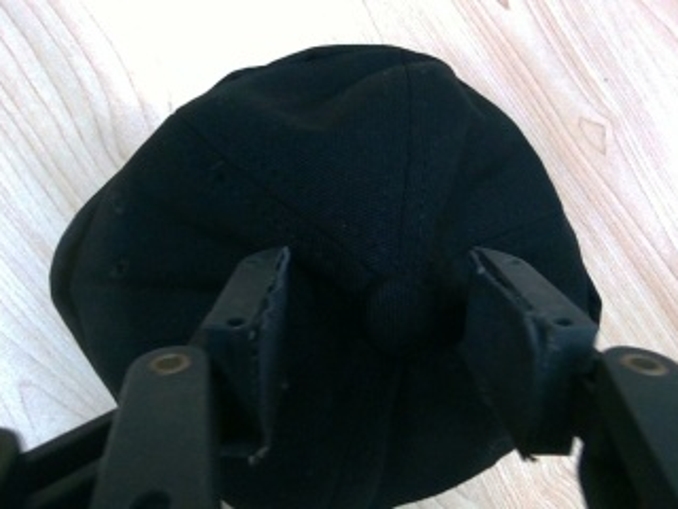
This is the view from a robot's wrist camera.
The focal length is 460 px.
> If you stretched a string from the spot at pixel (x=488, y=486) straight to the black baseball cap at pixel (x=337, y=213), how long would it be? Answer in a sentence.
Going straight from the spot at pixel (x=488, y=486) to the black baseball cap at pixel (x=337, y=213) covers 18.2 cm.
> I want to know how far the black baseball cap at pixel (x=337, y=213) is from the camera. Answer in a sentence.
From the lens, the black baseball cap at pixel (x=337, y=213) is about 10.8 cm away.
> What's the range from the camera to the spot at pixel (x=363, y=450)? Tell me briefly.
The spot at pixel (x=363, y=450) sits 11.4 cm from the camera.
